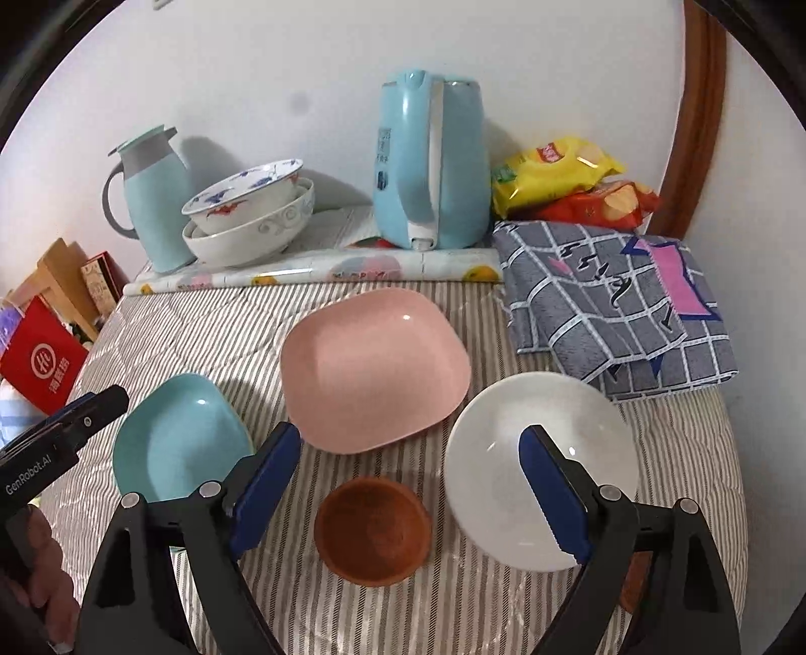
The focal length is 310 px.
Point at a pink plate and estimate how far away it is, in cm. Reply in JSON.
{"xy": [376, 367], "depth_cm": 26.7}
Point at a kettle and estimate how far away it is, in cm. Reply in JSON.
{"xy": [441, 201], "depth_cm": 29.4}
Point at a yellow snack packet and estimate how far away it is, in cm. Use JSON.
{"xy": [572, 165], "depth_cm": 29.2}
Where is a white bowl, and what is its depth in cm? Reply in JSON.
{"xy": [261, 237], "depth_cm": 31.0}
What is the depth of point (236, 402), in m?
0.250
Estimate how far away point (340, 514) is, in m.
0.175
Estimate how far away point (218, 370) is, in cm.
27.4
